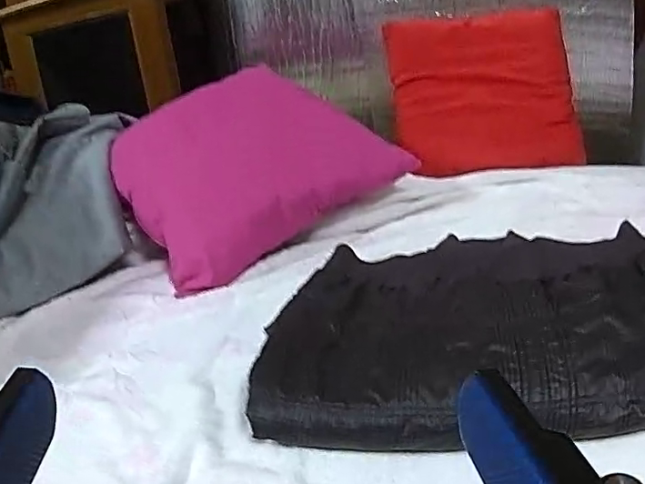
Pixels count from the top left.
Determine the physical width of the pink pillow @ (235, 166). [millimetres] Roughly 359 mm.
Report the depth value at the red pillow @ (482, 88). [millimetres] Depth: 1059 mm.
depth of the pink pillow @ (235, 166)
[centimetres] It's roughly 80.9 cm from the lens.
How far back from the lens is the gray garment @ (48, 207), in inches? It's 34.6 in away.
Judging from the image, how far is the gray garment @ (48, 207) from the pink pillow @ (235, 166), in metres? Estimated: 0.322 m.
